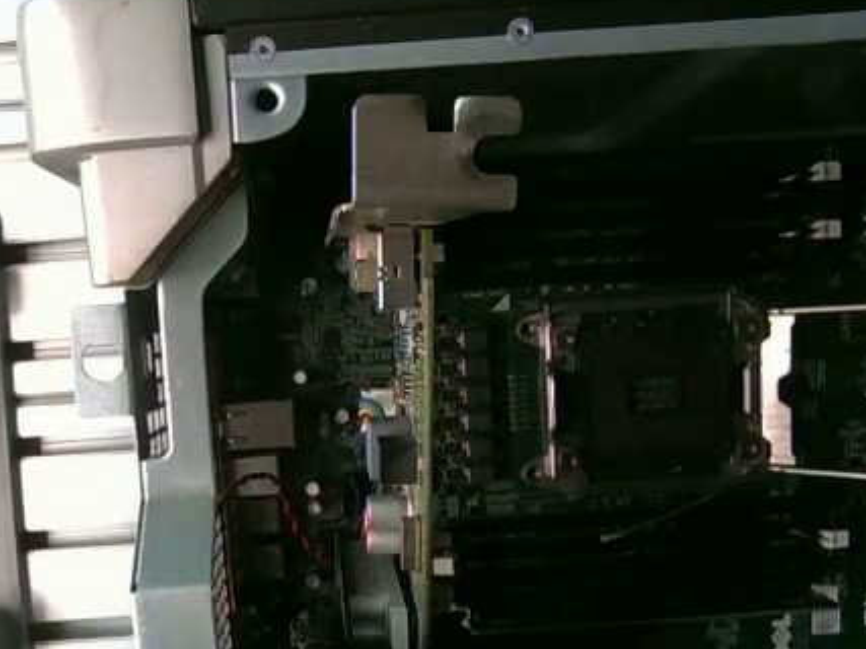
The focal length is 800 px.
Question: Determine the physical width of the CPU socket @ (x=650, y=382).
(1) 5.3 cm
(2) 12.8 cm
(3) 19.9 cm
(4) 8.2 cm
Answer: 4

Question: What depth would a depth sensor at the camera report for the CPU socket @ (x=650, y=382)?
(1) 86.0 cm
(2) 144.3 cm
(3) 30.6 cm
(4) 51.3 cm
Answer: 3

